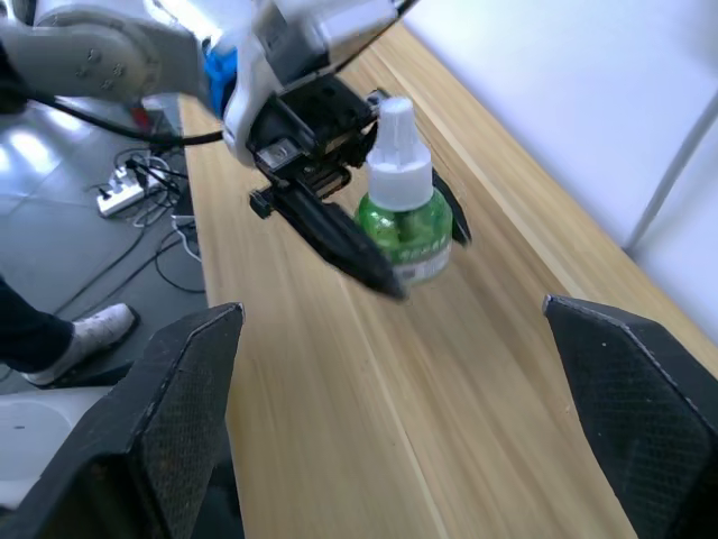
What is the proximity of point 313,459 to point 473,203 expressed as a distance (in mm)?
251

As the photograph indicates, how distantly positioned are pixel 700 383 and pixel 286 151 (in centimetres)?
17.5

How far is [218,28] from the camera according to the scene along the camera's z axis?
0.228m

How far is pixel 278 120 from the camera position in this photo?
203 millimetres

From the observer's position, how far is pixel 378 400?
0.299m

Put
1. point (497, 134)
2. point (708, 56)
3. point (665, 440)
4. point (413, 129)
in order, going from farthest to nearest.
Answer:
point (497, 134), point (708, 56), point (413, 129), point (665, 440)

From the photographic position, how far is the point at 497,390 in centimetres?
28.7

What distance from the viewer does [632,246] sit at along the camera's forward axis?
35.2 cm

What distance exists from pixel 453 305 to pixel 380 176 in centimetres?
16.4

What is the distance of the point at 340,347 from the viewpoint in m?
0.327

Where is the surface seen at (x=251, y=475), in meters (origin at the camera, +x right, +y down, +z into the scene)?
(-0.068, 0.134, 0.280)

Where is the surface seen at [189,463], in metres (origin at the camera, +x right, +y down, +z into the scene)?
(-0.027, 0.032, 0.070)

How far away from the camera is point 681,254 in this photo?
330 millimetres

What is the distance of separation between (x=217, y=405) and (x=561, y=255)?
1.050 feet

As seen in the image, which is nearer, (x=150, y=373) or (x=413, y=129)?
(x=150, y=373)

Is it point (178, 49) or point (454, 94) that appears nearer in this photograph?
point (178, 49)

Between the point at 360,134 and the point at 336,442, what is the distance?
194 mm

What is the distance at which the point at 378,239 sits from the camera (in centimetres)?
21.3

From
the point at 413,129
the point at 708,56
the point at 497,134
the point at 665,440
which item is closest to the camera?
the point at 665,440

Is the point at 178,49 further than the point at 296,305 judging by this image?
No

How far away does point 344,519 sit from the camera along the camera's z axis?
10.20 inches

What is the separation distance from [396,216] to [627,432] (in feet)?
0.481

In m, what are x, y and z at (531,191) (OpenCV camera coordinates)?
(0.155, -0.067, 0.389)
